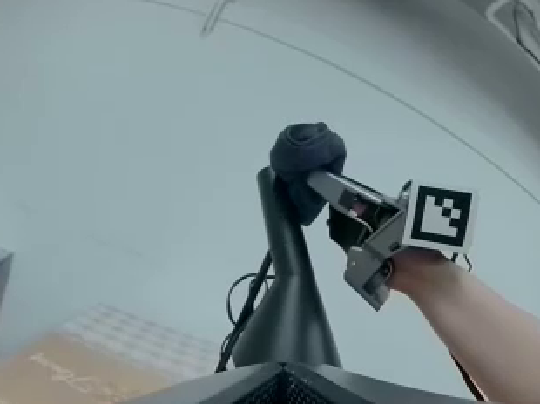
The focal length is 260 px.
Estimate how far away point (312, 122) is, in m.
1.16
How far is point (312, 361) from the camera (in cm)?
25.5
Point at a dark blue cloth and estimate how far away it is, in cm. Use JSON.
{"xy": [303, 147], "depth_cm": 30.8}
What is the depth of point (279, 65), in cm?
114.5
